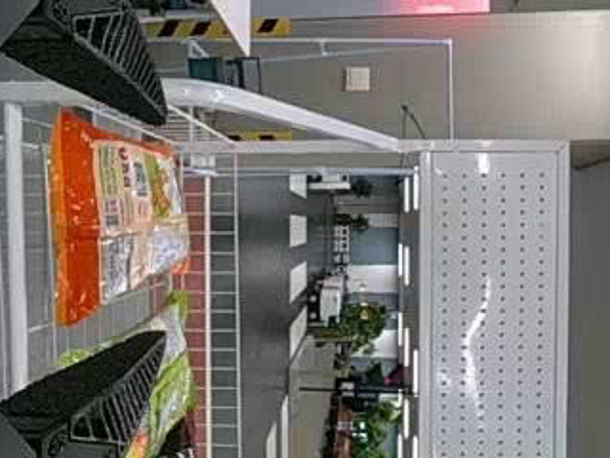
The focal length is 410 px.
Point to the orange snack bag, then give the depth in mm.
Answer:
(121, 216), 362 mm

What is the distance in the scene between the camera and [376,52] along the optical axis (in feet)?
6.956

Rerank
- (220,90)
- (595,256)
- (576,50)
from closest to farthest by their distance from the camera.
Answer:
(220,90) < (576,50) < (595,256)

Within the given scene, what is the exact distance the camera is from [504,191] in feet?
1.695

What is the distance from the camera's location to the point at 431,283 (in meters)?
0.530

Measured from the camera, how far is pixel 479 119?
80.99 inches

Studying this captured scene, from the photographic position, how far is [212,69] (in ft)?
5.685

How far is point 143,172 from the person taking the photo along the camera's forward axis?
1.321 ft

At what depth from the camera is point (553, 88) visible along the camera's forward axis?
1997 mm

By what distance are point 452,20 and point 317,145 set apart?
1.978 meters

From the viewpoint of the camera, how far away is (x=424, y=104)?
210.3 cm

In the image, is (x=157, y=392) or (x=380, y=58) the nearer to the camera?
(x=157, y=392)

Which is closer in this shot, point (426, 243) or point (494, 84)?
point (426, 243)

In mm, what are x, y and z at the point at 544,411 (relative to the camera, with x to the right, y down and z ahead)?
(319, 243, 528)

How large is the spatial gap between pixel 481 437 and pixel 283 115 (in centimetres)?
48.6

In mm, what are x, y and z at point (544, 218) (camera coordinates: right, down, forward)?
(310, -14, 514)

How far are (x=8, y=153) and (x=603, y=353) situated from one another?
9.950 feet

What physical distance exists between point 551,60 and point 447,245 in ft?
6.620
